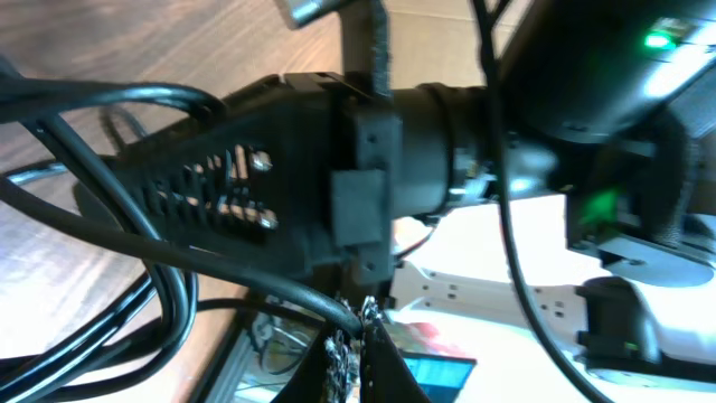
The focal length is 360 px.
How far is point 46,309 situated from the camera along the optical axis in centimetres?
18.8

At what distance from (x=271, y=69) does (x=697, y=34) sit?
346mm

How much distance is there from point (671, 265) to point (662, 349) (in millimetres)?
220

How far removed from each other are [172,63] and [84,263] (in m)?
0.136

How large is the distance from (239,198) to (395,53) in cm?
76.1

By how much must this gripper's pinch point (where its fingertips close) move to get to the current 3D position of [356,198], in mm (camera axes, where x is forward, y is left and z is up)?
(19, 0, 35)

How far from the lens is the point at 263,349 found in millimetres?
415

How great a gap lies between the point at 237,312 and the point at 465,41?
2.174 feet

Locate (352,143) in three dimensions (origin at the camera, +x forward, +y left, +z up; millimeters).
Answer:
(110, 2, 18)

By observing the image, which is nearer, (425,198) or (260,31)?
(425,198)

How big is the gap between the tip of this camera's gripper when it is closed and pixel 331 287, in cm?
34.0

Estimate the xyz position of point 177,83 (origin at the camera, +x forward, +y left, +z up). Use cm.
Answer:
(24.7, 12.4, 8.1)

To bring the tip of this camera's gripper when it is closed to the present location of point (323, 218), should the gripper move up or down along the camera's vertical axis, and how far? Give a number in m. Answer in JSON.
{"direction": "up", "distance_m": 0.028}

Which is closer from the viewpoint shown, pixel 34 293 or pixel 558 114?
pixel 558 114

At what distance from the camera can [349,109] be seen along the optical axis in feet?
0.364

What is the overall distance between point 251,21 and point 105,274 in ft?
0.775

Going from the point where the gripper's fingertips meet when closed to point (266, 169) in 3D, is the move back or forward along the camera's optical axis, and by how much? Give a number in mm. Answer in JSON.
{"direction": "forward", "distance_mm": 22}

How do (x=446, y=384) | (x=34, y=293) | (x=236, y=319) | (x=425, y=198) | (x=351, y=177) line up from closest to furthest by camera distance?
(x=351, y=177) → (x=425, y=198) → (x=34, y=293) → (x=236, y=319) → (x=446, y=384)

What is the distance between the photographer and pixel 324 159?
118 mm

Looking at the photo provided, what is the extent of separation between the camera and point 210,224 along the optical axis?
0.123 m

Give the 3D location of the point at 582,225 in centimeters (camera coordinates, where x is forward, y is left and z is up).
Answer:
(16.6, -10.3, -1.1)

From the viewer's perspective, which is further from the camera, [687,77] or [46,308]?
[46,308]

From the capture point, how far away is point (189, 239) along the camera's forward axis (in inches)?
4.87

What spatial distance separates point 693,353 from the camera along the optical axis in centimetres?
29.7

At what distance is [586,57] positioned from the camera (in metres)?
0.112

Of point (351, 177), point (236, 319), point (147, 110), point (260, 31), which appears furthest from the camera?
point (236, 319)

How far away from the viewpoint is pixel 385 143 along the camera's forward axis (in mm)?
110
